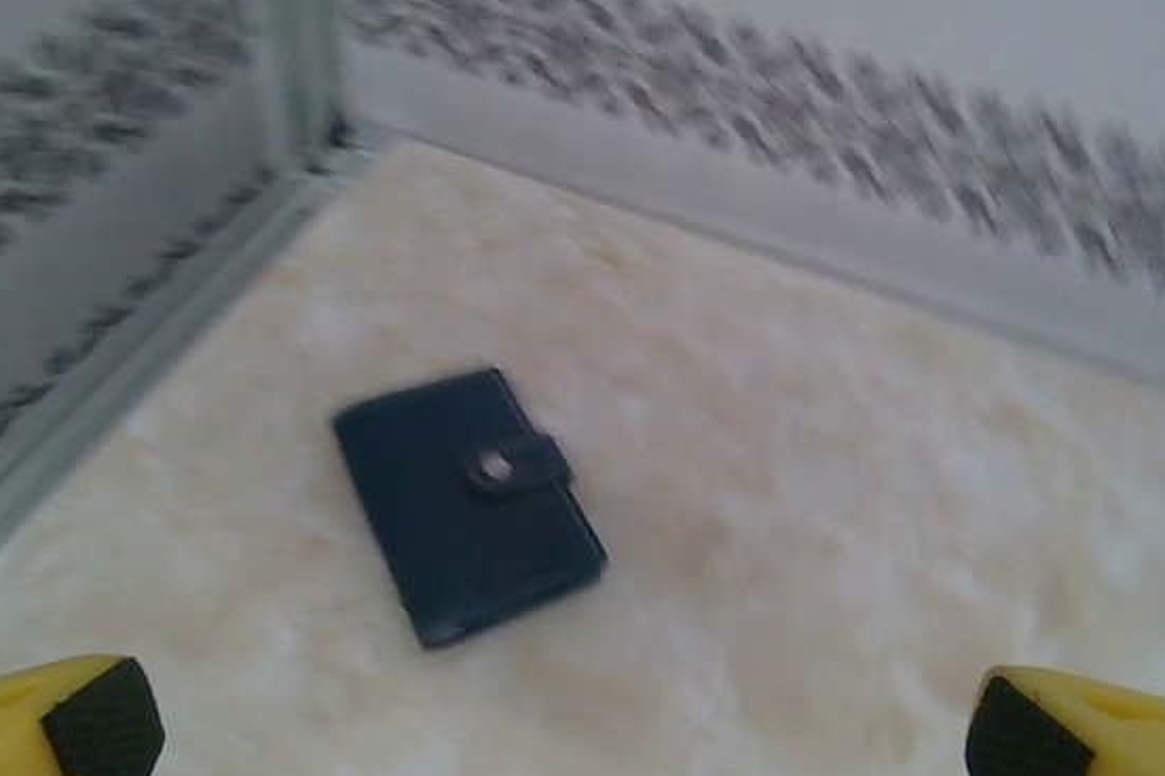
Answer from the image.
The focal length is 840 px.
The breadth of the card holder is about 0.08 meters.
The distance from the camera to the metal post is 0.46 meters.
